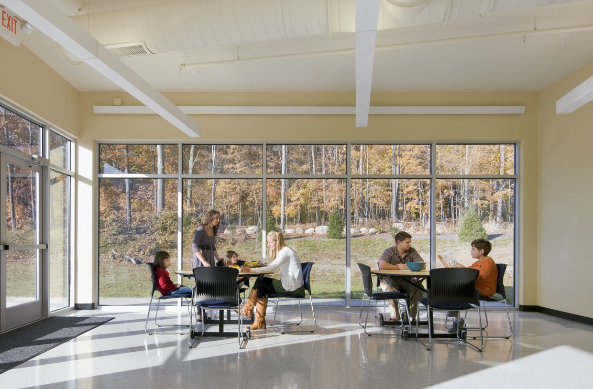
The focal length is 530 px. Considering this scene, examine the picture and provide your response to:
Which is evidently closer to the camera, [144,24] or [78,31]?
[78,31]

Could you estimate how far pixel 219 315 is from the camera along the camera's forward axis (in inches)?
273

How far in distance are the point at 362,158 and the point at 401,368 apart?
486 cm

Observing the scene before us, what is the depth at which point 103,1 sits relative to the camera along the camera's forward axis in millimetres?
5583

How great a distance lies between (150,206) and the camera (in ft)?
30.3

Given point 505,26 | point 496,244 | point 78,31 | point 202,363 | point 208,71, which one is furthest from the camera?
point 496,244

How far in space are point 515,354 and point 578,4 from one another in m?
3.84

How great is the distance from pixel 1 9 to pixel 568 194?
8107 mm

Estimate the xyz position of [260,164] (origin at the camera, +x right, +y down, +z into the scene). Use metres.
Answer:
(-0.65, -0.54, 9.38)

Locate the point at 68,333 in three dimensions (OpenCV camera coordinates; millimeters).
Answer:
(-2949, 1794, 6721)

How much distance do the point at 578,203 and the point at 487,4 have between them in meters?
4.69

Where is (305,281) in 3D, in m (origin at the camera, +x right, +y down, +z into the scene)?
(0.12, 1.19, 7.27)

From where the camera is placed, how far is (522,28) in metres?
6.39

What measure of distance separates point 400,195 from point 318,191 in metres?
1.43

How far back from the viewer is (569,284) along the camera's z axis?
27.5 ft

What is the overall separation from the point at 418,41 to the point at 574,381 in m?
4.15

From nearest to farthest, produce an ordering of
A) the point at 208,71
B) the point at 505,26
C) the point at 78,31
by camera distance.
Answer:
the point at 78,31 → the point at 505,26 → the point at 208,71

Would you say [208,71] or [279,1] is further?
[208,71]

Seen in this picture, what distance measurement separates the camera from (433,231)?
942 centimetres

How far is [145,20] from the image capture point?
5.33 metres

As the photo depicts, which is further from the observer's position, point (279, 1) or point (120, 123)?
point (120, 123)

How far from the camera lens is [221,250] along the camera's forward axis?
30.4ft

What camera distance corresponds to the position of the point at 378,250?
30.8 ft
